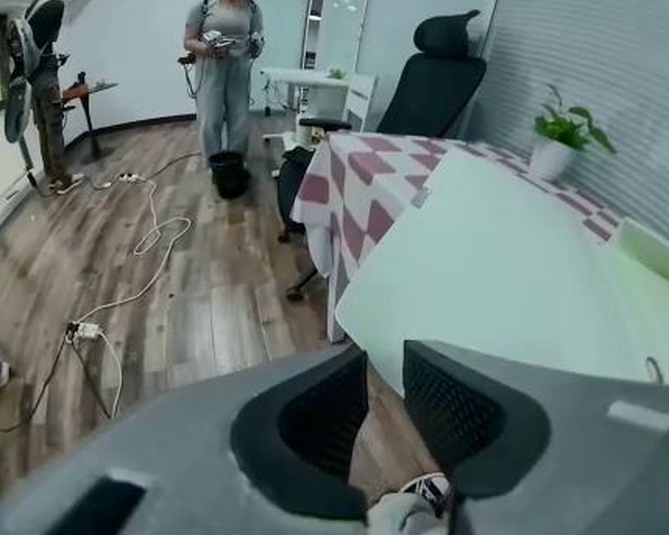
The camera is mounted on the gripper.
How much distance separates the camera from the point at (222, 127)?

144.8 centimeters.

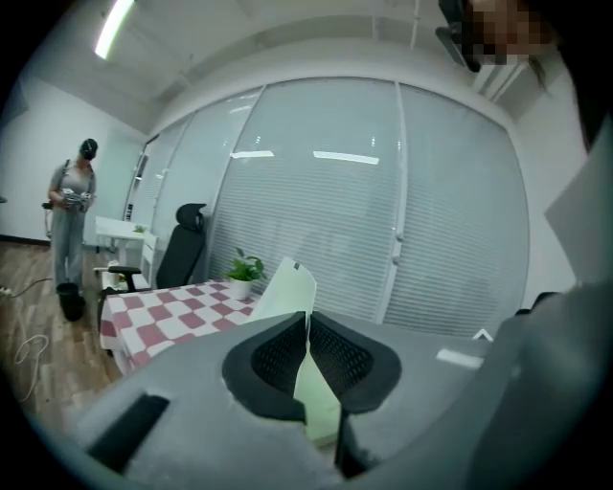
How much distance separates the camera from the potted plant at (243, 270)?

61.0 centimeters.

